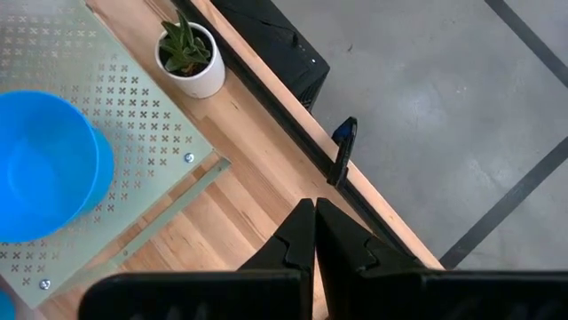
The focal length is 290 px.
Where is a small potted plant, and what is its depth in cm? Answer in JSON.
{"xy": [188, 54], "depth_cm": 34.7}
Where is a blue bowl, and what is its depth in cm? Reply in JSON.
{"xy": [56, 151], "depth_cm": 26.8}
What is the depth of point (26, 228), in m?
0.23
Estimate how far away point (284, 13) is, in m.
1.31
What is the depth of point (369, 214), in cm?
40.2
